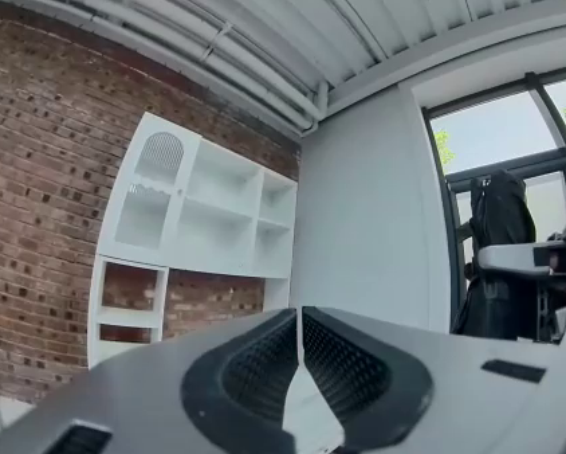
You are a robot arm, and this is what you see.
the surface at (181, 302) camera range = 1090 millimeters
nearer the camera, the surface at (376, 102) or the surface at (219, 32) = The surface at (219, 32)
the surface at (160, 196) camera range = 797 millimeters
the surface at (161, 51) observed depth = 920 millimeters
